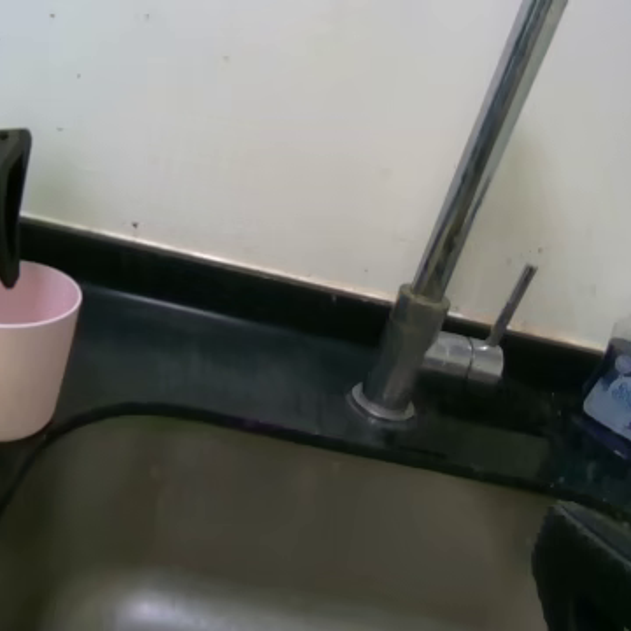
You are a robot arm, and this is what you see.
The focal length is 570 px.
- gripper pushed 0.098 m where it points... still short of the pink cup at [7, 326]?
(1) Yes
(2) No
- (1)
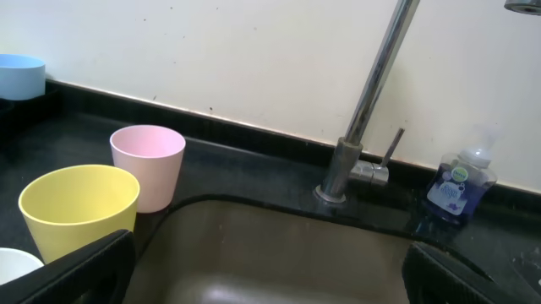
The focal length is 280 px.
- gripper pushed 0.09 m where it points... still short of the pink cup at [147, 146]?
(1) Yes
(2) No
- (1)
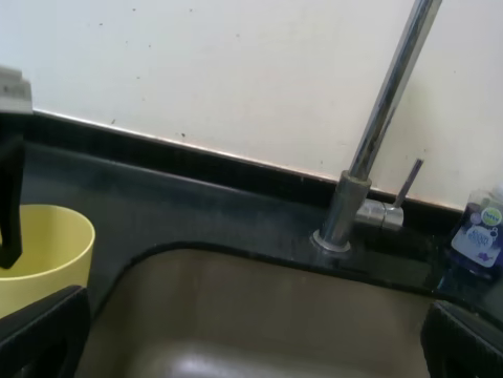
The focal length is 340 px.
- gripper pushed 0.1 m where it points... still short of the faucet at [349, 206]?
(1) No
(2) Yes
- (2)
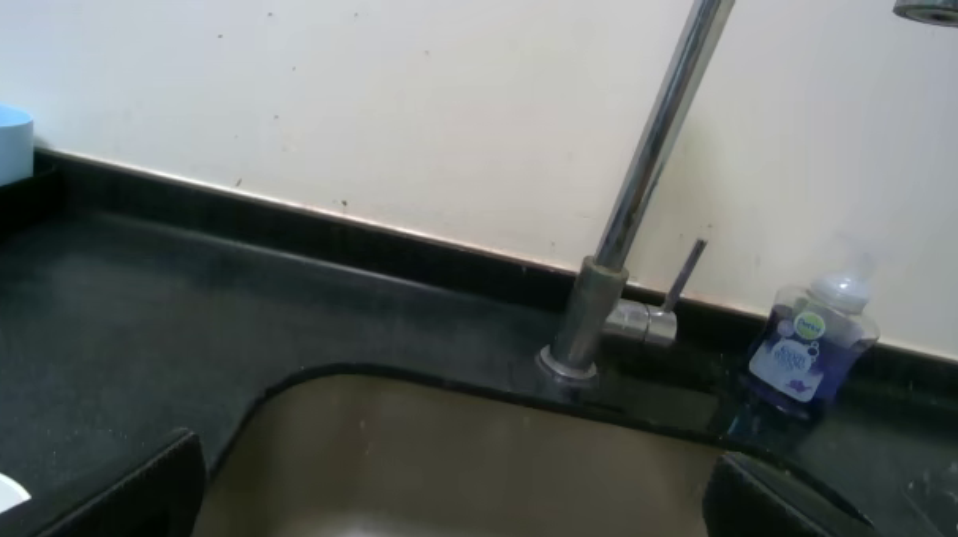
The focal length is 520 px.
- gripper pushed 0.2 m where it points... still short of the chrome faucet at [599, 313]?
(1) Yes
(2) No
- (1)
